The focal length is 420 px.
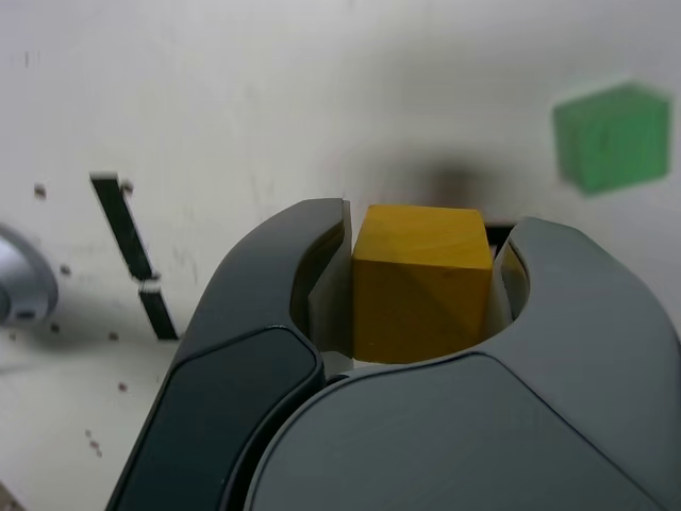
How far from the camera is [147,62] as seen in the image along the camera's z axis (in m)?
0.229

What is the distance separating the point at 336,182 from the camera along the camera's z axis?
25.8 centimetres

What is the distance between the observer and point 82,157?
26.5 centimetres

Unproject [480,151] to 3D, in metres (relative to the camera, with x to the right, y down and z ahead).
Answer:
(0.083, -0.060, 0.239)

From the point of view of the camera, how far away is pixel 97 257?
1.014 feet

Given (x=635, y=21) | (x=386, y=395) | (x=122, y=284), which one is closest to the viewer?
(x=386, y=395)

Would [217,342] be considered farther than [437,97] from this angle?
No

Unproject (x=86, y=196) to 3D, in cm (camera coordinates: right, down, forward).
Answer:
(-17.1, -4.1, 28.1)

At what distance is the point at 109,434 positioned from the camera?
1.432 feet

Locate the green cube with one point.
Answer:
(612, 137)

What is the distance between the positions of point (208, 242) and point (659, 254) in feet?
0.980

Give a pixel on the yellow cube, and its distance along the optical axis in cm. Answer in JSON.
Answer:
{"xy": [422, 279], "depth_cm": 10.8}

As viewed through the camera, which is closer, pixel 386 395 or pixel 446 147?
pixel 386 395

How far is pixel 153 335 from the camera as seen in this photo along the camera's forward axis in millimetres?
349

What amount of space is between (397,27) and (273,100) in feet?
0.250

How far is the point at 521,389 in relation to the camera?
0.060m

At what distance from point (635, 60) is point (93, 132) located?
12.02 inches

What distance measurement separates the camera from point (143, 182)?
271 mm

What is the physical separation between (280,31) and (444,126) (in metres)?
0.101
